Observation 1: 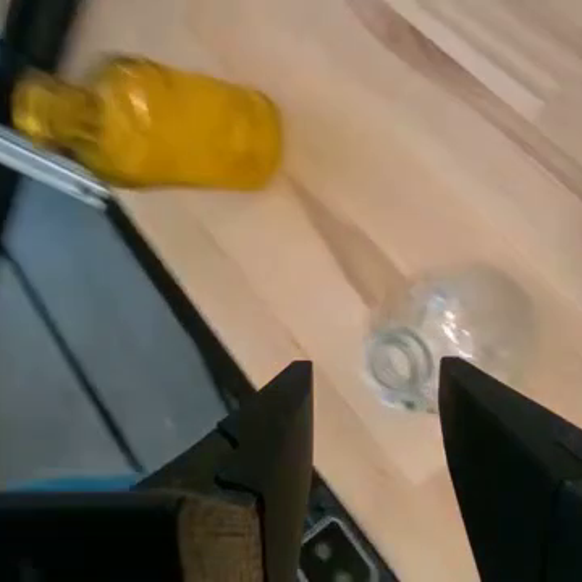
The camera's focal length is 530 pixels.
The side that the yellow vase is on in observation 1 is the left.
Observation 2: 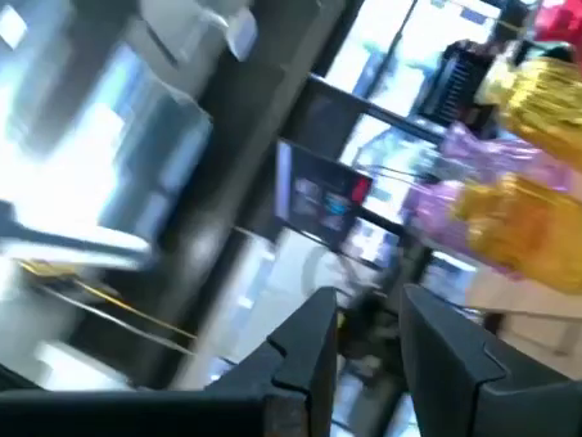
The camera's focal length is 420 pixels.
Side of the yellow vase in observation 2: right.
